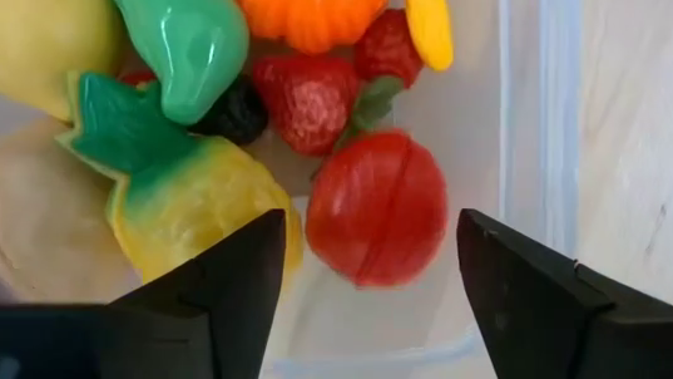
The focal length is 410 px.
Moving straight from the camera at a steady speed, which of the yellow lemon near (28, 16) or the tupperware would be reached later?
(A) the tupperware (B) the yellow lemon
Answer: (A) the tupperware
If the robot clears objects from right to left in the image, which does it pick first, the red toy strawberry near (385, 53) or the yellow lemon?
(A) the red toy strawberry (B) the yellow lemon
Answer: (A) the red toy strawberry
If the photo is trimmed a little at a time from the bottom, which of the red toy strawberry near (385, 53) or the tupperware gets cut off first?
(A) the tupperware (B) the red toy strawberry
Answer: (A) the tupperware
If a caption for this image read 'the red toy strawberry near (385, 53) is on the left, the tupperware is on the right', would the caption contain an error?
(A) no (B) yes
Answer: (A) no
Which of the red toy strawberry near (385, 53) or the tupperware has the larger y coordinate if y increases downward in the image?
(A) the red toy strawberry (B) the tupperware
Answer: (B) the tupperware
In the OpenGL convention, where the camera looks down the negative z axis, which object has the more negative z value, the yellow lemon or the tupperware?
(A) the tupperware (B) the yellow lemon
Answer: (A) the tupperware
